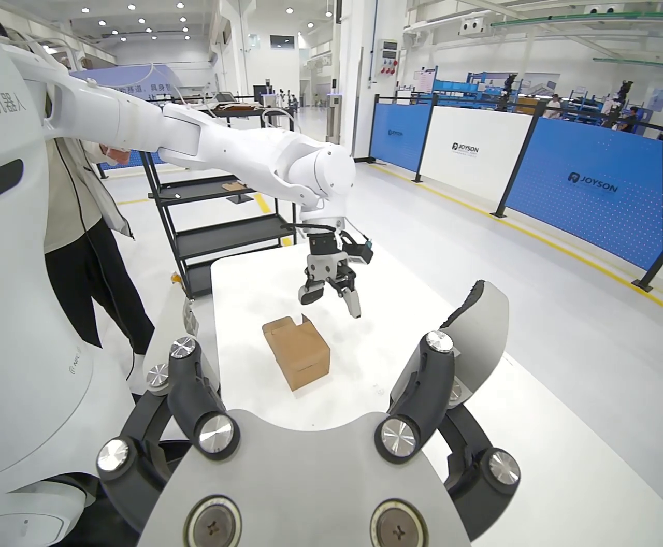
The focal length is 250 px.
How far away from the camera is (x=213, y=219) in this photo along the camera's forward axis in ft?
8.174

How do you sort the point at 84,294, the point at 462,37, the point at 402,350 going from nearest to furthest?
the point at 402,350 → the point at 84,294 → the point at 462,37

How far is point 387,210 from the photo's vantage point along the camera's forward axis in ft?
9.140

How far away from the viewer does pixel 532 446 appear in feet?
1.227

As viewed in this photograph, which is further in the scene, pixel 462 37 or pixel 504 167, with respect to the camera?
pixel 462 37

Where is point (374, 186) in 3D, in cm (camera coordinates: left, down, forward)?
(-84.0, -116.6, 346.5)

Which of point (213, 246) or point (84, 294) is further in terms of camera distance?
point (213, 246)

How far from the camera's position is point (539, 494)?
32.0 cm

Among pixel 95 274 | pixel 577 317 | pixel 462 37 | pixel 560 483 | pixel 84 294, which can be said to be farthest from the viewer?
pixel 462 37

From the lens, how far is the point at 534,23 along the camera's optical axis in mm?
3172

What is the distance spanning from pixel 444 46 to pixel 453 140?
3.225m

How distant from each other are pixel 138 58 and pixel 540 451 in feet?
22.539

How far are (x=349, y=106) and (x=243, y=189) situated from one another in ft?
11.211

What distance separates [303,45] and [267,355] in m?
6.571

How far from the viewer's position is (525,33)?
334.2cm

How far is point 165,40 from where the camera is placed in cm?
436.0

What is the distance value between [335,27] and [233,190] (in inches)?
169.68

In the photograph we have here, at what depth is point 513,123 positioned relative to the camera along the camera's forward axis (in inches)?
91.70

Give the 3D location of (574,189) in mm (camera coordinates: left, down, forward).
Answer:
(-2356, -726, 2014)

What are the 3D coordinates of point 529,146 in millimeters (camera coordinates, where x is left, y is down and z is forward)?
(-2131, -1213, 2258)

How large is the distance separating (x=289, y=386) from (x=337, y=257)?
262 millimetres

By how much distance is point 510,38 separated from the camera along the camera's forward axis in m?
3.529

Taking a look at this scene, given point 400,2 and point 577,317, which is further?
point 400,2
